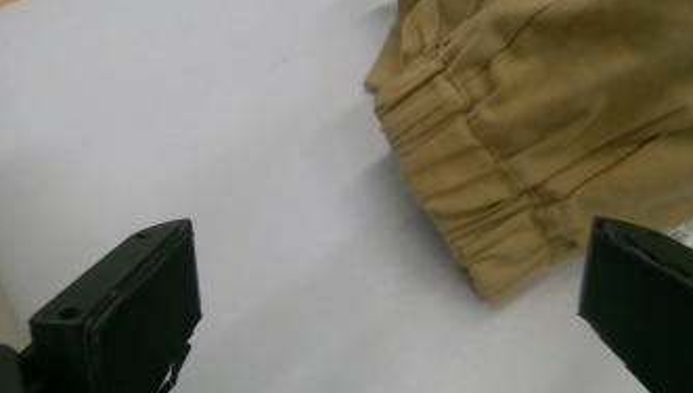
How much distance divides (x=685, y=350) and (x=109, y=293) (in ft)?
0.292

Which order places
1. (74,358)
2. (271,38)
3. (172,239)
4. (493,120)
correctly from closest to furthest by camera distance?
(74,358)
(172,239)
(493,120)
(271,38)

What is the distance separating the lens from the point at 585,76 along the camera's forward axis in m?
0.158

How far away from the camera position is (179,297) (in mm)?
86

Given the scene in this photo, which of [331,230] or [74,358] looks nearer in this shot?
[74,358]

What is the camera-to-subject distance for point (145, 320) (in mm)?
74

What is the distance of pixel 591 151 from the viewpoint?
169 mm

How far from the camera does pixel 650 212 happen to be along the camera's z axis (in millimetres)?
184

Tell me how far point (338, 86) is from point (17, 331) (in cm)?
20.4

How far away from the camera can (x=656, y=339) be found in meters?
0.076

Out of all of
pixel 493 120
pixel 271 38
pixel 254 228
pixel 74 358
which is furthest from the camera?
pixel 271 38

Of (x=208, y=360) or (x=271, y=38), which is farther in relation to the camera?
(x=271, y=38)

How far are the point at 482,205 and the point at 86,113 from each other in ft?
0.745

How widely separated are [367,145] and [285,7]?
0.139m

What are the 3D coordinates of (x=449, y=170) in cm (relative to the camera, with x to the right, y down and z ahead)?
(4.1, -1.0, 18.1)

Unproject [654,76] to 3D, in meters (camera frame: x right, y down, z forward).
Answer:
(0.104, -0.041, 0.155)

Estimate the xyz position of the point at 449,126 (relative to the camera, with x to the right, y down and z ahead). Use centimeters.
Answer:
(4.0, -2.7, 17.9)

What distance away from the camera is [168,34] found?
0.306 meters

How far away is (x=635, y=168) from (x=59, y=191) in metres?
0.262

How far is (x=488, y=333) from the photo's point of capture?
0.639 feet

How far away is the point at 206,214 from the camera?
8.89 inches

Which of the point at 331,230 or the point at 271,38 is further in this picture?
the point at 271,38

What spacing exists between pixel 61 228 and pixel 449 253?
0.189 m
